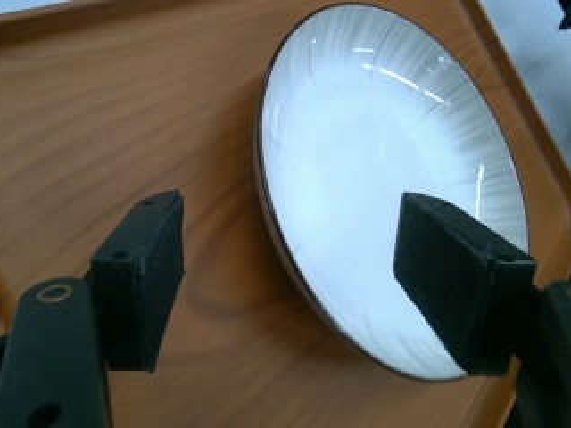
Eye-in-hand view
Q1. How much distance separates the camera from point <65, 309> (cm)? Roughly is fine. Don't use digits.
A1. six centimetres

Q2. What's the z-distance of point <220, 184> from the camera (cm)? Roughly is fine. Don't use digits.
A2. sixteen centimetres

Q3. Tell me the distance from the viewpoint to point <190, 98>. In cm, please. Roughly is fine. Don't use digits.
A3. sixteen centimetres

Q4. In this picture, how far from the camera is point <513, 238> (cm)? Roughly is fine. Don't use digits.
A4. twenty-three centimetres

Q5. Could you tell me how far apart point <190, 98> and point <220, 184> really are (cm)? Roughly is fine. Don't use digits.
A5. four centimetres

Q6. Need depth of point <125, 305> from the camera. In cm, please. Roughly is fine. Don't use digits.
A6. seven centimetres

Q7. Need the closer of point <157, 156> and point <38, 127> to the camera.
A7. point <38, 127>

